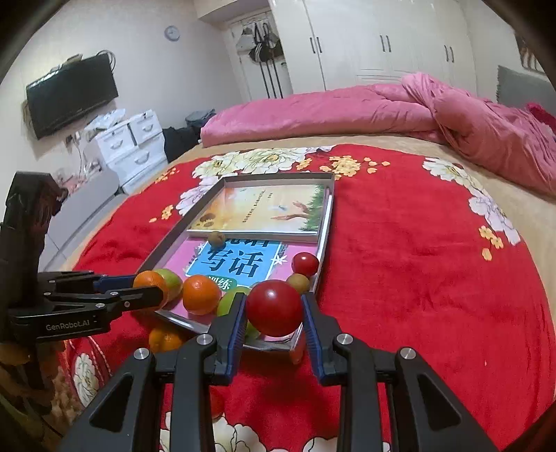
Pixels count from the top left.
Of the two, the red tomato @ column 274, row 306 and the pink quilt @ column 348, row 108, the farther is the pink quilt.
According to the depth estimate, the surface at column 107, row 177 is 0.982 m from the camera.
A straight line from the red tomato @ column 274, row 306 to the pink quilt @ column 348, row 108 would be 0.727 m long.
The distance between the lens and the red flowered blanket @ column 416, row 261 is 0.203 m.
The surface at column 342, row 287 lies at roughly 0.206 m from the camera.
